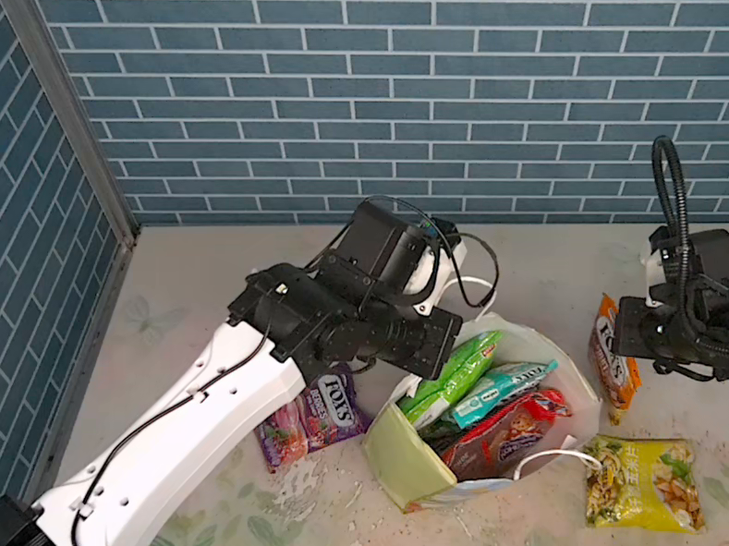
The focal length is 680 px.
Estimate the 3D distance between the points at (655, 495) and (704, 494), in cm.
8.9
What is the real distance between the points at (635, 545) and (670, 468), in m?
0.11
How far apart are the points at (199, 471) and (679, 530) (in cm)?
65.9
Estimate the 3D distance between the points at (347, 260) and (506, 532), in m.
0.51
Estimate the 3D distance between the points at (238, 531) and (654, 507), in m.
0.54
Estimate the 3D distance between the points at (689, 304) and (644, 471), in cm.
38.0
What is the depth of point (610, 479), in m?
0.90
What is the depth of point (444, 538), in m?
0.88
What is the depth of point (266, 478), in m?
0.93
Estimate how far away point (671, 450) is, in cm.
92.9
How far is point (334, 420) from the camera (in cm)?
95.4
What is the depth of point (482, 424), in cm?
76.0
